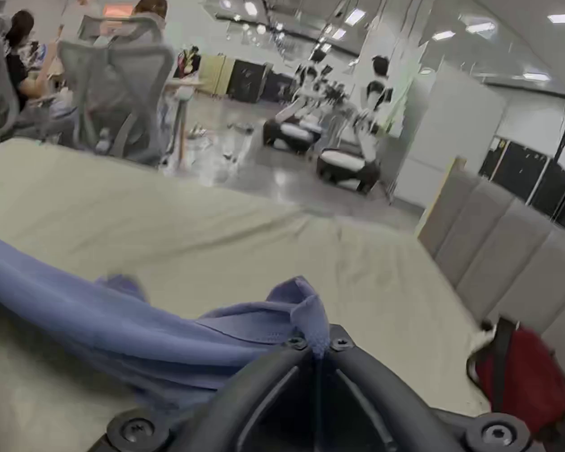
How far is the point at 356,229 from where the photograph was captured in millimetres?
868

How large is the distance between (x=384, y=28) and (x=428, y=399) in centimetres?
619.0

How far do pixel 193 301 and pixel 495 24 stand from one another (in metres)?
8.593

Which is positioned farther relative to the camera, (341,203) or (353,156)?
(353,156)

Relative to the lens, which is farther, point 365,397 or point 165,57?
point 165,57

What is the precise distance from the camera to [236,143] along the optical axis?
10.570 feet

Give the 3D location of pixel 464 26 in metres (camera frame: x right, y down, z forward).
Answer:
(4.766, -5.564, 4.287)

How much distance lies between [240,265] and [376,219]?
1927 millimetres

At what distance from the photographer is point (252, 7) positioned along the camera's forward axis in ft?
19.117

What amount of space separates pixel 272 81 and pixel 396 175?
5.919 meters

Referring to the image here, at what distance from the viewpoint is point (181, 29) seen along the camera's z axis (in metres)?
5.367

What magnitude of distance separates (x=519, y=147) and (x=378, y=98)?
260.2cm

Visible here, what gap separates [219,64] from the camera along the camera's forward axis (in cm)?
629.1

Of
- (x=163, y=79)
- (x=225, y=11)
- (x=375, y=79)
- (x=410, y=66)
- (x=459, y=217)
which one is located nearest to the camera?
(x=459, y=217)

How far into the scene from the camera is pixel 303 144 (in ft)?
11.026

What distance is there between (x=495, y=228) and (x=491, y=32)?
26.672 feet

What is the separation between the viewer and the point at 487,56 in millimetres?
4829

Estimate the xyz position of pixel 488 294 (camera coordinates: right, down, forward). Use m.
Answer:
(0.538, 0.192, 0.512)

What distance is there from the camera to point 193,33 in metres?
5.701

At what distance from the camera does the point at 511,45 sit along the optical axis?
3.902 meters

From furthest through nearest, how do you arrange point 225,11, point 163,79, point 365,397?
point 225,11, point 163,79, point 365,397

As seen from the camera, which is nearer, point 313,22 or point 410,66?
point 410,66

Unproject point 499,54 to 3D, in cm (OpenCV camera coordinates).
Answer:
(618.7, -514.8, 446.8)
